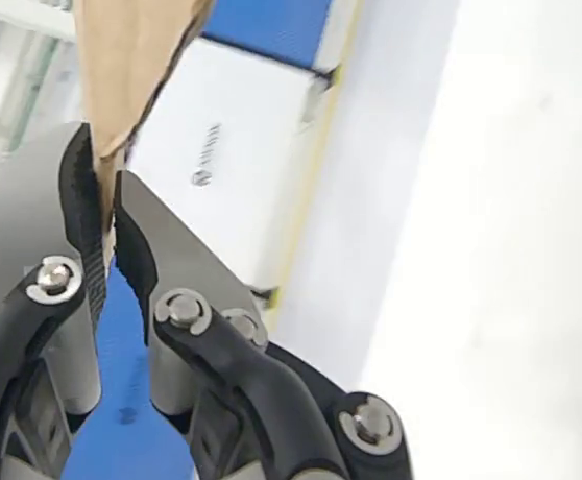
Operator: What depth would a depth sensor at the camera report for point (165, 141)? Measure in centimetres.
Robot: 278
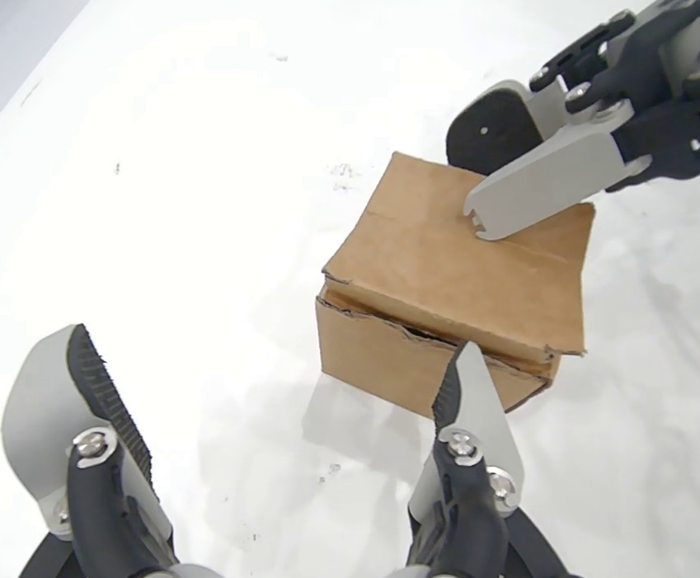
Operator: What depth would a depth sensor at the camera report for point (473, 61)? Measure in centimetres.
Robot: 33
